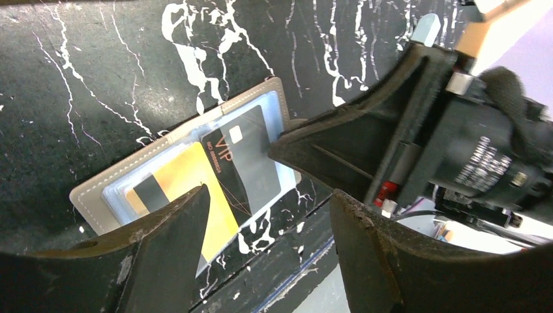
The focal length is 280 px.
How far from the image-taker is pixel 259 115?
21.3 cm

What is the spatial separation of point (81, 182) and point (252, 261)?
0.555 ft

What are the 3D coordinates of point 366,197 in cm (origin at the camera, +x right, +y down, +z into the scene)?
(6.0, 2.4, 17.8)

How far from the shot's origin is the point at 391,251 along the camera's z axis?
0.07 metres

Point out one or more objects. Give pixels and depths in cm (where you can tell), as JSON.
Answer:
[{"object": "tan-yellow card", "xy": [189, 182]}, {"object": "black VIP card", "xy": [225, 163], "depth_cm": 19.9}, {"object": "silvery grey card", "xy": [257, 163], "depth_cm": 22.1}]

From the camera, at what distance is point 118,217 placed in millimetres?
161

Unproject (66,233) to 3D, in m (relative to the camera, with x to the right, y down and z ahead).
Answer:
(-0.112, 0.040, 0.152)

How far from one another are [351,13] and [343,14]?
0.01m

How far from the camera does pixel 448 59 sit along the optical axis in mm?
134

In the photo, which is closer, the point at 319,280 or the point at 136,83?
the point at 136,83

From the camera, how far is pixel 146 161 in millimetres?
163

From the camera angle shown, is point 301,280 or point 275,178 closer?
point 275,178

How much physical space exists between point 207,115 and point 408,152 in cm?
12.7

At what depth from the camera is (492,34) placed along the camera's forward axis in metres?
0.13

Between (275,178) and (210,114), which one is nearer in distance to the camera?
(210,114)

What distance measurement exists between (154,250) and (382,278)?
65mm

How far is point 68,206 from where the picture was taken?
0.490ft

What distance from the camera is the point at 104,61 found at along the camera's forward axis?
0.467 ft
